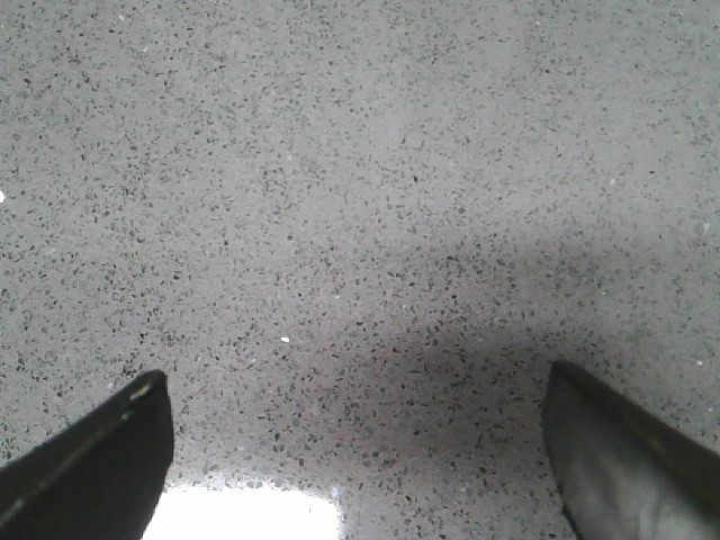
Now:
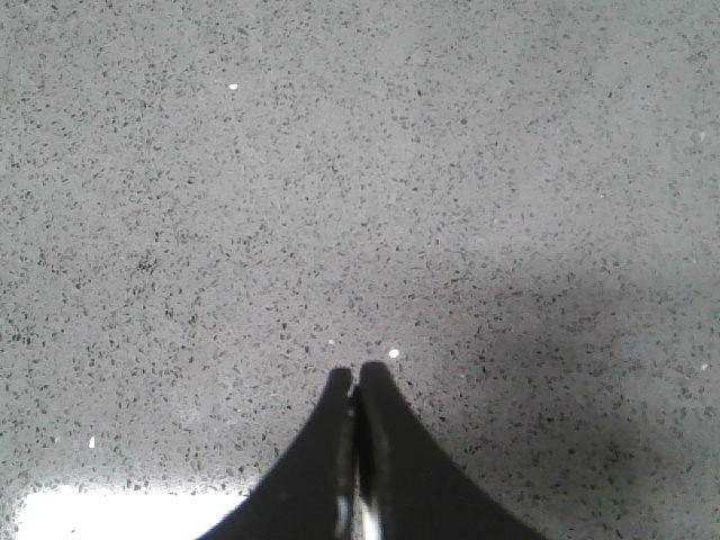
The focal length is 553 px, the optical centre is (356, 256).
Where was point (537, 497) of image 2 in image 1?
out of view
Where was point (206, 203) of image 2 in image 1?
[193, 301]
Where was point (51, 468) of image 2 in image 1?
out of view
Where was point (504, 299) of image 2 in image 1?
[505, 407]
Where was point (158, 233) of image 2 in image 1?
[143, 335]
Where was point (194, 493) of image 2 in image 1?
out of view
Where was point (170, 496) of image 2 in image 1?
out of view
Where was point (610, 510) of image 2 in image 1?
out of view
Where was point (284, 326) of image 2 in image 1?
[277, 438]
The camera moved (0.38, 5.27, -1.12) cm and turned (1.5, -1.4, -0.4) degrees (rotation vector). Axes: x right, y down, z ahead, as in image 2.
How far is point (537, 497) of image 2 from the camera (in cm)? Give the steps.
Same point in image 1: out of view, so can't triangulate
Depth ≈ 22.7 cm
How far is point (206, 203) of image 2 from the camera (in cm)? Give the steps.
Same point in image 1: (193, 301)
Lens distortion: small
Corrected for the turn = (193, 301) rotated by (-1.5, 1.4, 0.4) degrees = (207, 314)
Disparity in y = 314 - 203 = 111 px
Pixels from centre = 314 - 256 = 58 px
Depth = (focal length · move down - pixels from centre · move ahead) / disparity = (553 · 5.27 - 58 · (-1.12)) / 111 = (2914.31 - (-64.96)) / 111 = 2979.27 / 111 = 26.8 cm
